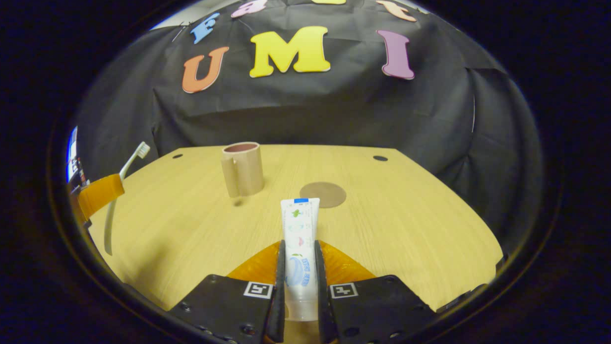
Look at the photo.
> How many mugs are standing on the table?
There is one mug on the table.
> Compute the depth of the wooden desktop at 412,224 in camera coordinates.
21.7 cm
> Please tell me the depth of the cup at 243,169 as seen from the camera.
28.3 cm
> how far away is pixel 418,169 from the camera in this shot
43.7 cm
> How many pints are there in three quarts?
There are six pints in three quarts.
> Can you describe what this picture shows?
A gripper holds a white tube over a light wooden table with a mug and a round coaster on it, in front of a black cloth backdrop decorated with colourful letters.
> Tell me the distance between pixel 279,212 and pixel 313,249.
15.2 cm
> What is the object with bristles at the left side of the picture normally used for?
It is normally used for brushing teeth.
